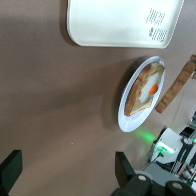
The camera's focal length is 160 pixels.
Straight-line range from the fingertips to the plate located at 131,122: 0.337 meters.
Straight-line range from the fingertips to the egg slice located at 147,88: 0.304 meters.
